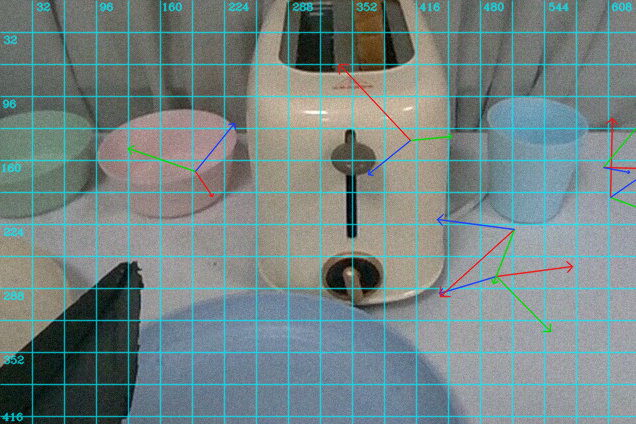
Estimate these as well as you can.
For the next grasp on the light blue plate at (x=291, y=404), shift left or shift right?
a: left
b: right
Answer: a
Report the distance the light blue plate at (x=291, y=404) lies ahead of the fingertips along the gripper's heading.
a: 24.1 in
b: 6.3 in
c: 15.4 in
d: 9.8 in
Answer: b
